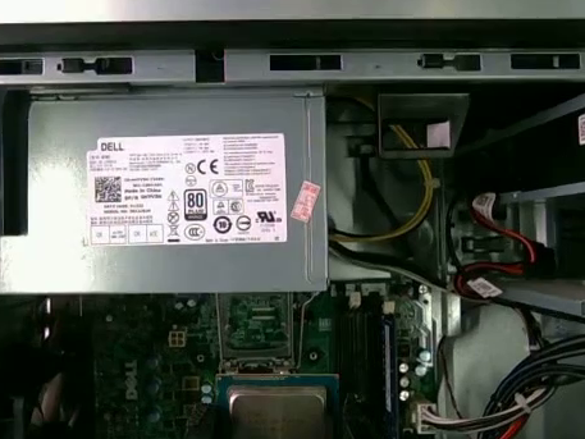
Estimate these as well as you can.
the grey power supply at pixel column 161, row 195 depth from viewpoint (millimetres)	194
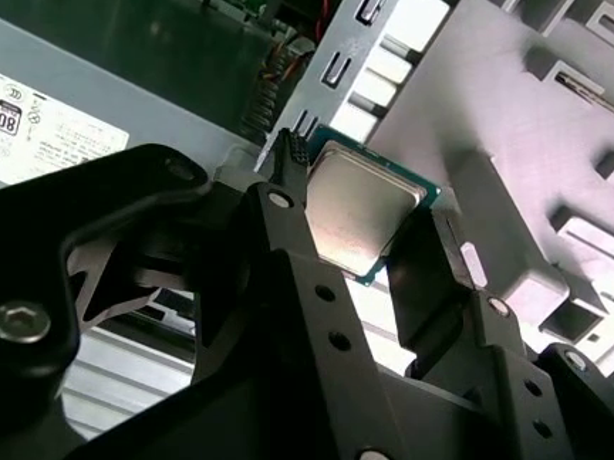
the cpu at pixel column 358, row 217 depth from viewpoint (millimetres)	155
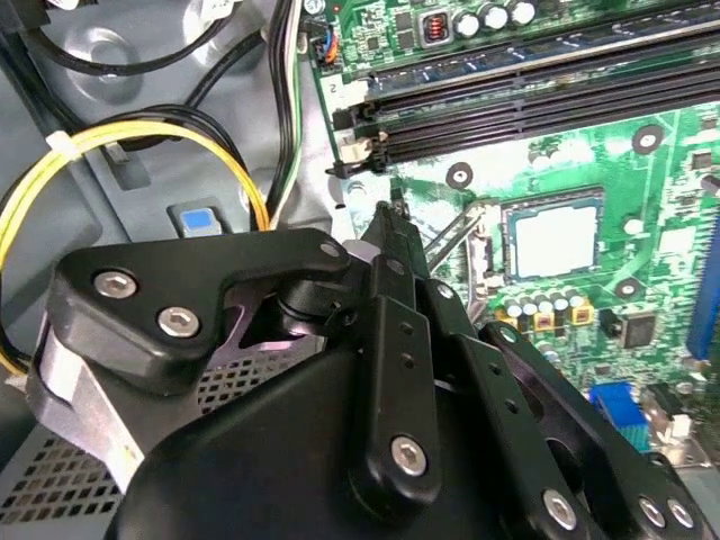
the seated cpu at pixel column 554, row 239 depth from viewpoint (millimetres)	195
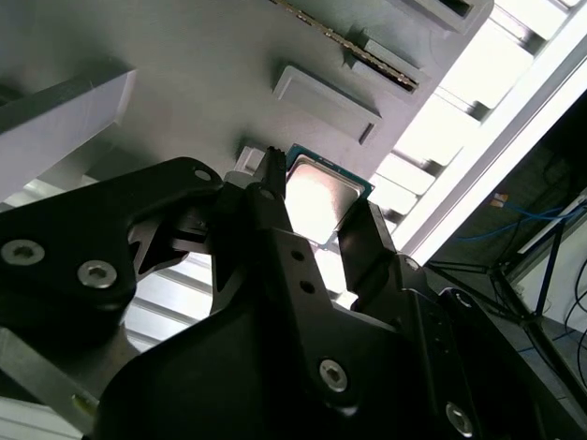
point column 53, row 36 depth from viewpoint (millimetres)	184
